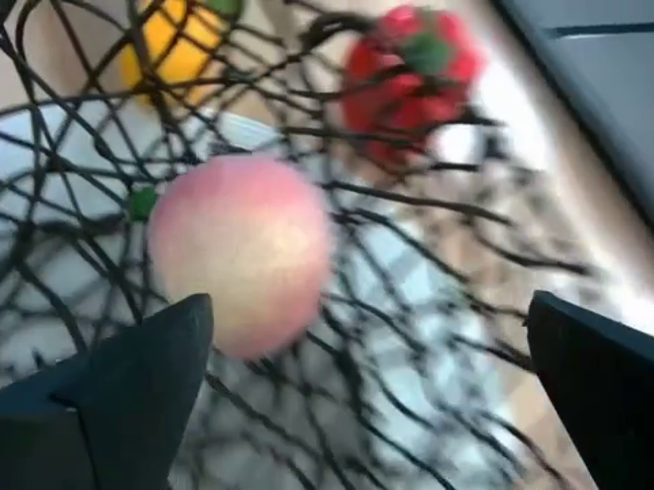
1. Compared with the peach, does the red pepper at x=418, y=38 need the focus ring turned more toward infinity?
yes
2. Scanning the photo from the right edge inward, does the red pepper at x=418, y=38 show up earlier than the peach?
yes
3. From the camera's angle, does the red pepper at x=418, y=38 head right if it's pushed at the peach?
no
